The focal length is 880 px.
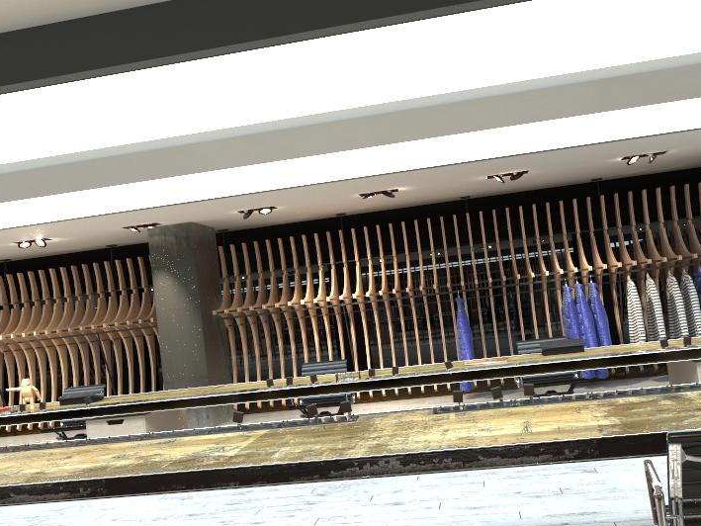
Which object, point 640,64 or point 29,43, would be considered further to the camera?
point 640,64

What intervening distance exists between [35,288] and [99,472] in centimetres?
1020

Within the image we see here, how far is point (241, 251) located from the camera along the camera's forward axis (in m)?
19.5

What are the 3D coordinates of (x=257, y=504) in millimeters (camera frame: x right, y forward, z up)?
(-690, 6462, -1794)

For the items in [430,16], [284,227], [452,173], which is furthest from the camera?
[284,227]

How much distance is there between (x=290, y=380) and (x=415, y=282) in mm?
12114

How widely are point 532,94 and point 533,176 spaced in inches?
204

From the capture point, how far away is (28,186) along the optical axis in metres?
6.88

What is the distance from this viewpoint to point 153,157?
22.1ft

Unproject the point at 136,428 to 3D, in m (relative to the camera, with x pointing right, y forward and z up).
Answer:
(-1.91, 7.72, -1.48)

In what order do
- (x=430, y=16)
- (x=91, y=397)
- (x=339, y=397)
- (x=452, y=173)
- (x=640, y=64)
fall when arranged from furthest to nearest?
1. (x=452, y=173)
2. (x=339, y=397)
3. (x=91, y=397)
4. (x=640, y=64)
5. (x=430, y=16)

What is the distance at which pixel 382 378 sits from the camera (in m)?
7.42

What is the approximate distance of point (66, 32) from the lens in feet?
12.5

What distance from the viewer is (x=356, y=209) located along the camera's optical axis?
41.7 feet

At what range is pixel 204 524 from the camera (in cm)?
600

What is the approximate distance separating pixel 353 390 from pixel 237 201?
11.7 feet

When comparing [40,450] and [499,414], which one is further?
[40,450]

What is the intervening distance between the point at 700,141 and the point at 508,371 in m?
4.22

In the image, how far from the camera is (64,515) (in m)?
6.78

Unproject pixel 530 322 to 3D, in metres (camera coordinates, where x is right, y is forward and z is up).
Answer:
(3.85, 19.10, -1.29)

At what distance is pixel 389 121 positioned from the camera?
21.3ft

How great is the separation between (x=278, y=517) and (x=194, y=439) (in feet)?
4.69

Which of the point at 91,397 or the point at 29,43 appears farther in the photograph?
the point at 91,397
